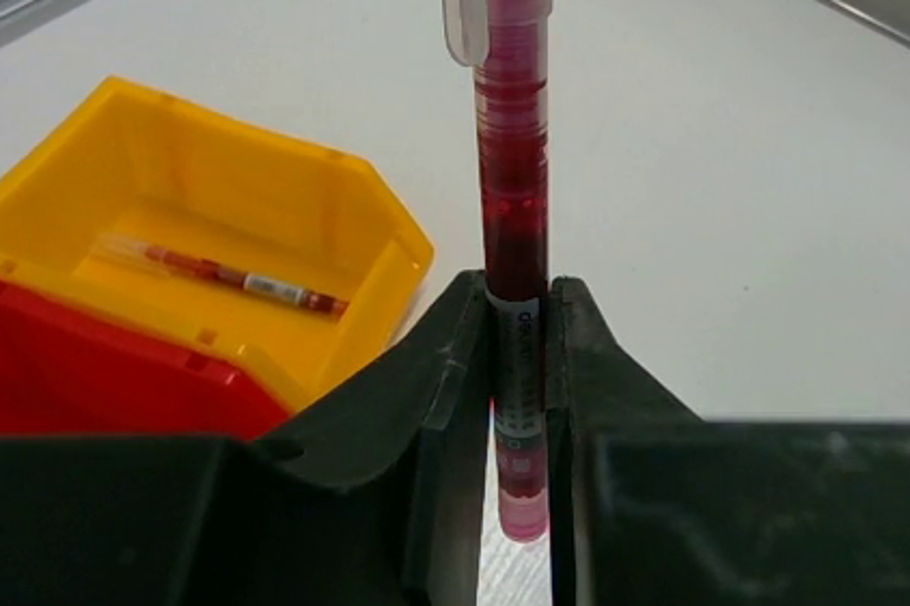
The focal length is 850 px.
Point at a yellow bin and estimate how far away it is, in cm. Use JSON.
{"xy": [145, 167], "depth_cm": 43.9}
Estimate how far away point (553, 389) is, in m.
0.10
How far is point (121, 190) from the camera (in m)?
0.44
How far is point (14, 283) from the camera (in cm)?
33.4
